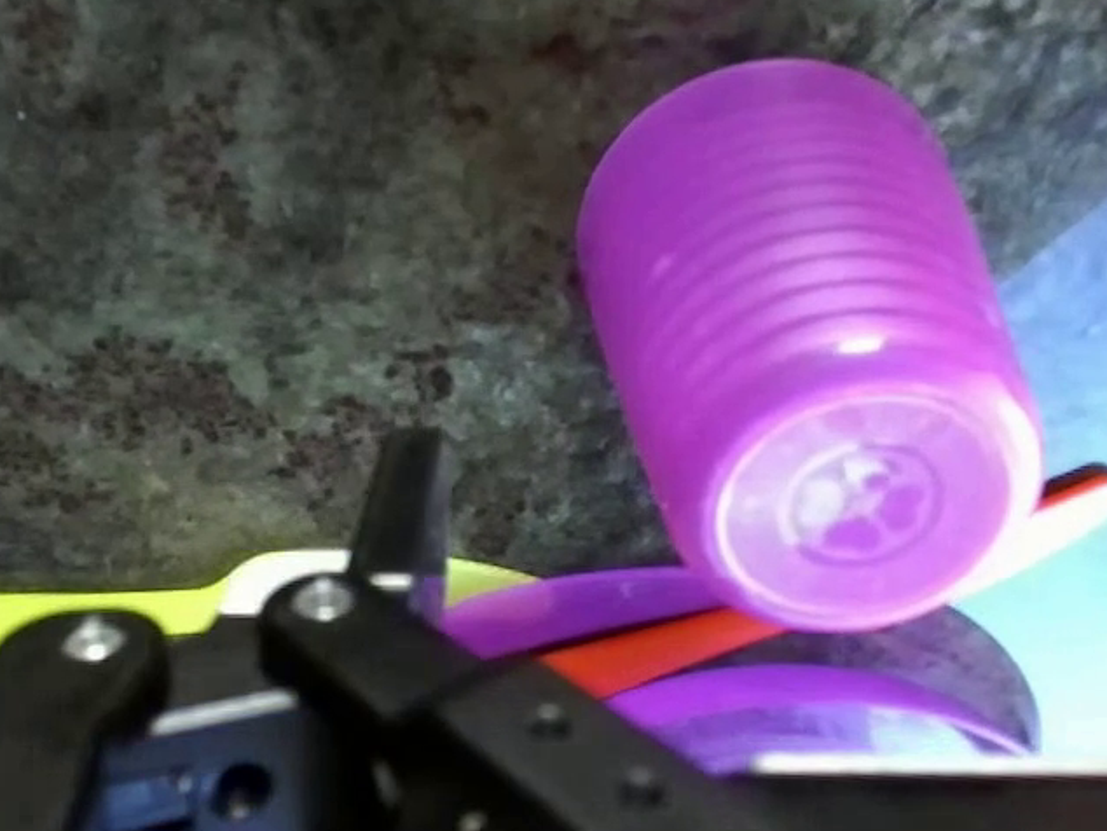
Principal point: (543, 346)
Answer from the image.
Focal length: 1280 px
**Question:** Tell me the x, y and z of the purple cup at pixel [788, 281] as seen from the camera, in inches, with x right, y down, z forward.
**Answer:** 1.4, -0.4, 7.4

